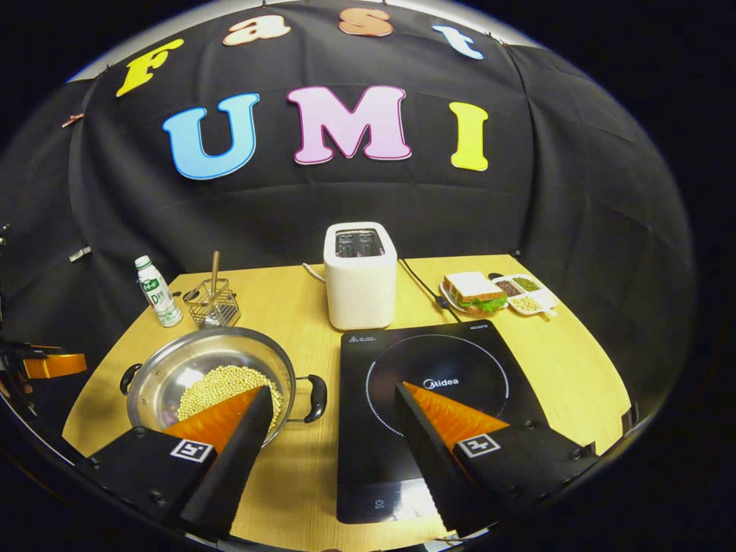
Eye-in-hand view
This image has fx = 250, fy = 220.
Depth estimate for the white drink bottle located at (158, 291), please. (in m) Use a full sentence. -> The white drink bottle located at (158, 291) lies at roughly 0.418 meters from the camera.
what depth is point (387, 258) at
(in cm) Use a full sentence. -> The range from the camera to point (387, 258) is 42.1 centimeters.
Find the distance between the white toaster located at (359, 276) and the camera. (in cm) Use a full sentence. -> In camera coordinates, the white toaster located at (359, 276) has a depth of 41.4 centimeters.
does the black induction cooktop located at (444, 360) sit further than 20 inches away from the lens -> No.
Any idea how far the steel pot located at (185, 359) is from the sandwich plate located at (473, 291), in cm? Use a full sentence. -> Between the steel pot located at (185, 359) and the sandwich plate located at (473, 291), the distance is 58.5 centimeters.
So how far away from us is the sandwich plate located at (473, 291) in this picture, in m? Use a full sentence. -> The sandwich plate located at (473, 291) sits 0.505 meters from the camera.
